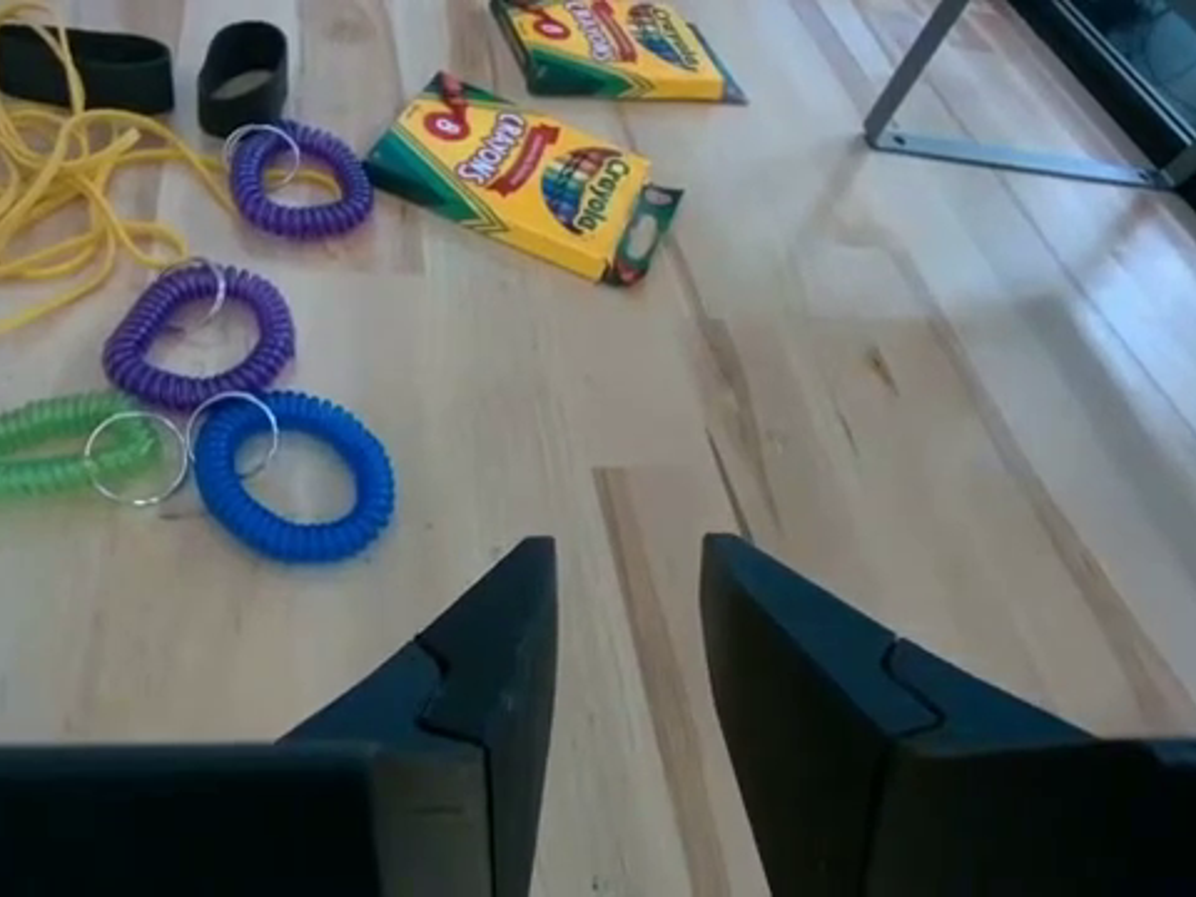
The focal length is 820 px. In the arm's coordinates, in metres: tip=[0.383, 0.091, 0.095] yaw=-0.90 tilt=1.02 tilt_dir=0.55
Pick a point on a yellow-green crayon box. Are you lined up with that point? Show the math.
Yellow-green crayon box: pixel (599, 48)
Where the gripper would land if lowered straight down: (528, 790)
Error right in the picture: about 0.020 m
Error up in the picture: about 0.323 m
Picture right, in the arm's axes = (cos(yaw), sin(yaw)) = (cos(-0.90), sin(-0.90)) = (0.622, -0.783)
Picture up, in the arm's axes = (-sin(yaw), cos(yaw)) = (0.783, 0.622)
Move = error right * picture right + error up * picture up = 0.020 * (0.622, -0.783) + 0.323 * (0.783, 0.622) = (0.265, 0.185) m
Goal = tip + move = (0.383, 0.091) + (0.265, 0.185) = (0.648, 0.276) m
Length of the move = sqrt(0.265^2 + 0.185^2) = 0.323 m
Lined up (within 0.02 m)? 0.323 >= 0.02, so no
